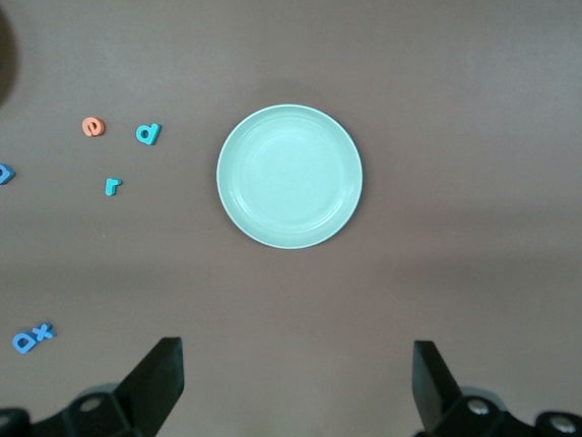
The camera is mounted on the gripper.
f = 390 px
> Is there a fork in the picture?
No, there isn't.
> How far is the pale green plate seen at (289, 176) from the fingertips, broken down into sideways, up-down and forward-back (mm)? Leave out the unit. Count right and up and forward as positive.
(-39, 55, 405)
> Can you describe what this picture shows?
A round pale turquoise plate lies on a plain grey-brown surface with several small blue, teal and orange letter-shaped pieces to its left and black gripper parts at the bottom edge.
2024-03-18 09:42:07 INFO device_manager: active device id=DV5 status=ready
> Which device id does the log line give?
DV5
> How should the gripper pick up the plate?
Grip it gently by the rim and keep it level while lifting.
